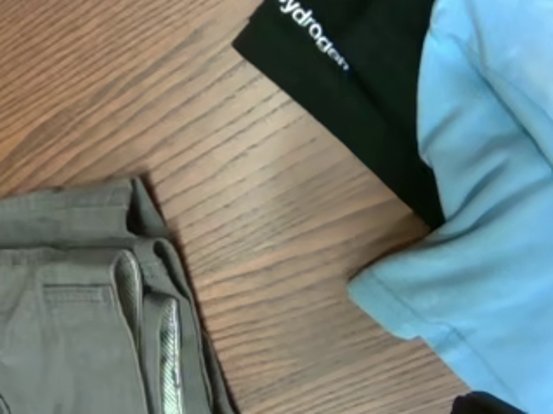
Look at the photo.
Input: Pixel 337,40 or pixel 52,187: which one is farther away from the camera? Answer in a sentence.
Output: Measured from the camera, the farther of pixel 337,40 and pixel 52,187 is pixel 52,187.
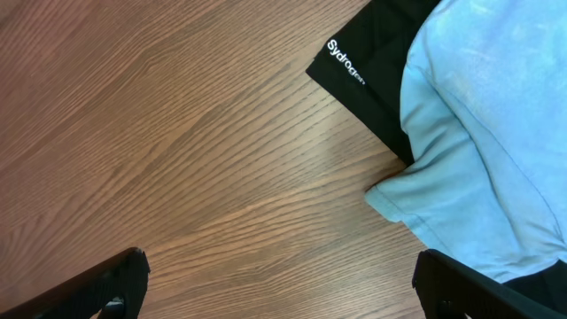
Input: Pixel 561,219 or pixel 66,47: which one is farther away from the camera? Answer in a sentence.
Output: Measured from the camera, the farther of pixel 561,219 and pixel 66,47 is pixel 66,47.
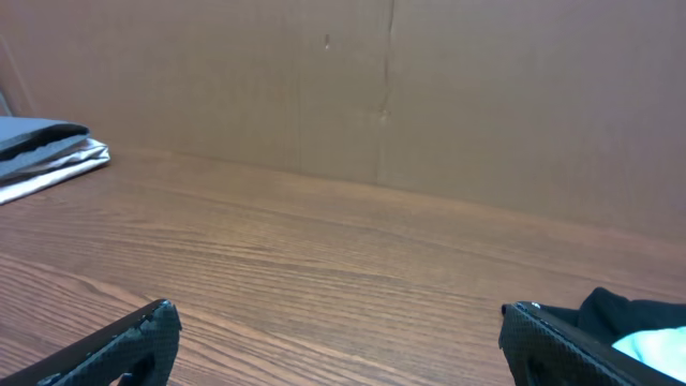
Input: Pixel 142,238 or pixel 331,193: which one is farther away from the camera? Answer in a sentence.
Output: Measured from the camera, the farther of pixel 142,238 and pixel 331,193 is pixel 331,193.
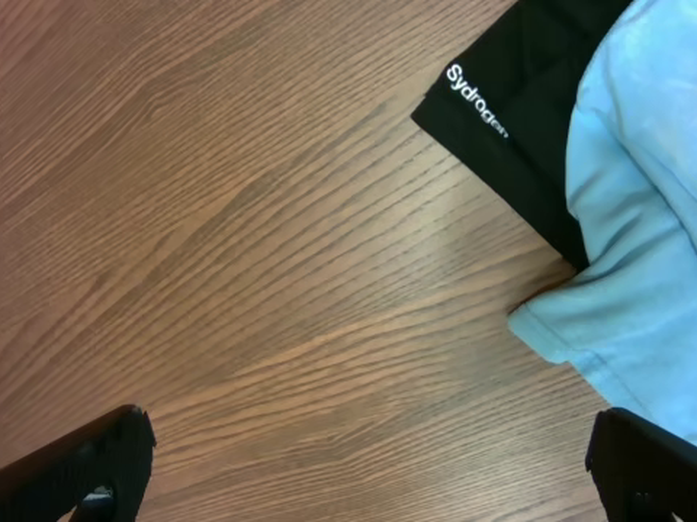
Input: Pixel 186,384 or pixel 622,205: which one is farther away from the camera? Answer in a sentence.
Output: Measured from the camera, the farther of pixel 186,384 and pixel 622,205 is pixel 186,384.
